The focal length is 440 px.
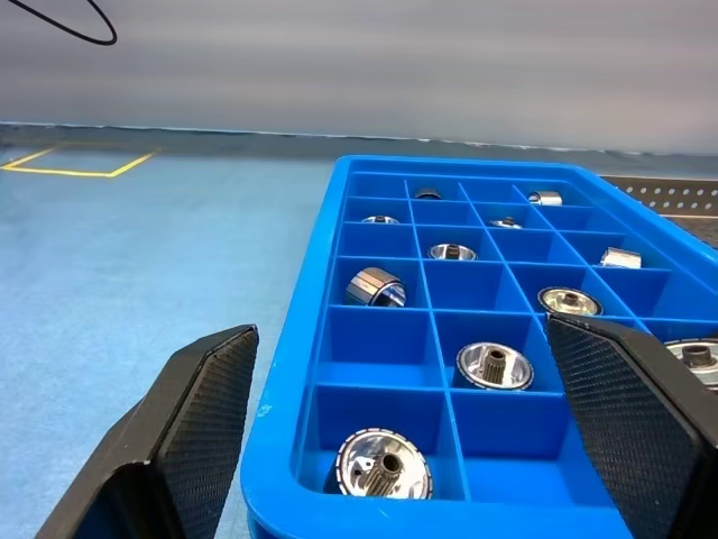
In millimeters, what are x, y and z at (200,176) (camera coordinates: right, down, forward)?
(-184, -110, 509)

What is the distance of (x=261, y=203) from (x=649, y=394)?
1.356ft

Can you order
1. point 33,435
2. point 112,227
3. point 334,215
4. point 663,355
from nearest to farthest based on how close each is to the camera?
1. point 663,355
2. point 33,435
3. point 334,215
4. point 112,227

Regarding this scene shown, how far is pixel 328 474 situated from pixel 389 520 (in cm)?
5.8

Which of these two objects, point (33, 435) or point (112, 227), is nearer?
point (33, 435)

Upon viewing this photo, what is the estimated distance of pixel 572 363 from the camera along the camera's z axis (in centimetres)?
9.5

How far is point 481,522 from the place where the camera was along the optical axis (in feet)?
0.355

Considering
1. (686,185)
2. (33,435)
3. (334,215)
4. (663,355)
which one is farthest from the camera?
(686,185)

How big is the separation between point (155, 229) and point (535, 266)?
312 mm

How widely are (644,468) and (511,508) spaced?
50 millimetres

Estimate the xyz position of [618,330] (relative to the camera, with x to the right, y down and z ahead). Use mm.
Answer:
(49, 11, 83)

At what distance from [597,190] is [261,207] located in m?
0.298

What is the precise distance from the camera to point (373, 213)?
333mm

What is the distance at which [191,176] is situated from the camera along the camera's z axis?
1.666 ft

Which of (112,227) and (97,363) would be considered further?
(112,227)

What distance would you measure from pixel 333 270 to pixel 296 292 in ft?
0.159

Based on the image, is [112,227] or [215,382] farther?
[112,227]

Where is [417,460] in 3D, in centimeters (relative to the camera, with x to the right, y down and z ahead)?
(2.1, 6.7, 15.7)

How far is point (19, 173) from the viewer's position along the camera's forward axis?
0.500 meters

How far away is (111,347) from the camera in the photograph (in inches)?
9.99

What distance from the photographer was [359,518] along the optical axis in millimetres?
108

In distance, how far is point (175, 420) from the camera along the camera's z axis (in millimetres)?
65

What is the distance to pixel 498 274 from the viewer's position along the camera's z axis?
10.14 inches
